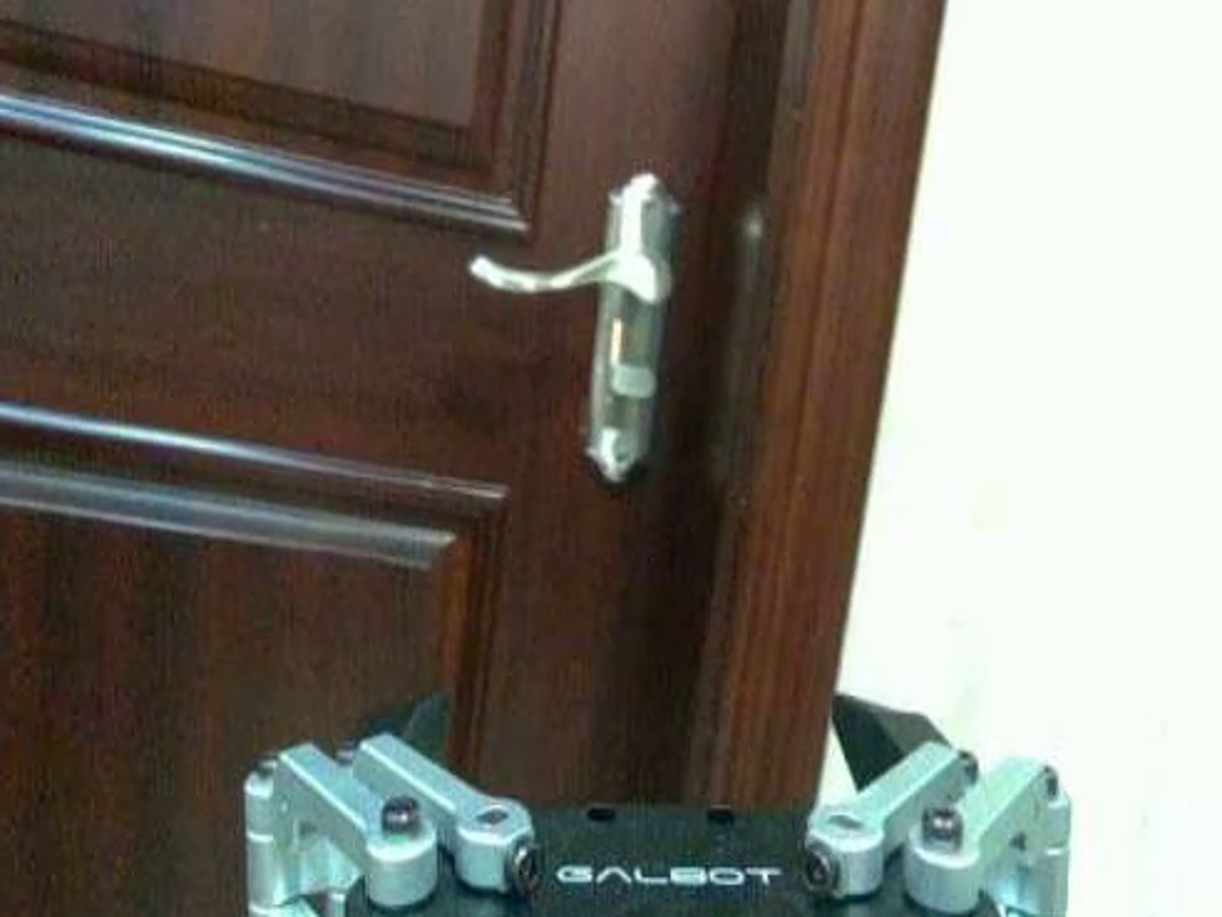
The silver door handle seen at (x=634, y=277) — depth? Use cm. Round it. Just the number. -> 50
